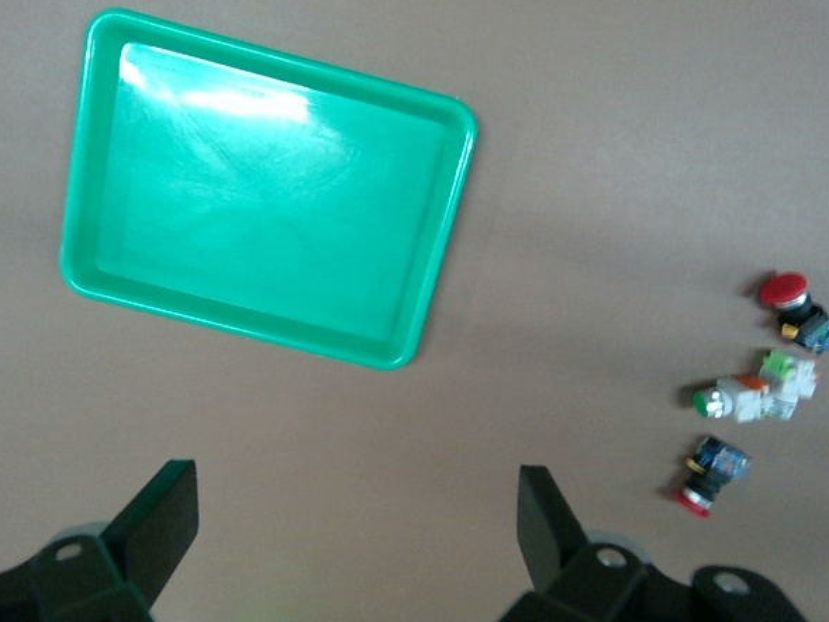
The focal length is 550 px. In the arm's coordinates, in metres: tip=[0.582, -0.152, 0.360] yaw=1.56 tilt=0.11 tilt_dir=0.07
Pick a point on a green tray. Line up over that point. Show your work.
Green tray: at (262, 193)
Spot straight below the gripper: (378, 281)
Gap right in the picture: about -0.105 m
Gap up in the picture: about 0.085 m
Picture right, in the arm's axes = (cos(yaw), sin(yaw)) = (cos(1.56), sin(1.56)) = (0.011, 1.000)
Picture up, in the arm's axes = (-sin(yaw), cos(yaw)) = (-1.000, 0.011)
Move = gap right * picture right + gap up * picture up = -0.105 * (0.011, 1.000) + 0.085 * (-1.000, 0.011) = (-0.086, -0.104) m
New position = tip + move = (0.582, -0.152) + (-0.086, -0.104) = (0.496, -0.256) m
Length of the move = sqrt((-0.086)^2 + (-0.104)^2) = 0.135 m
Lined up before moving (within 0.02 m)? 0.135 >= 0.02, so no
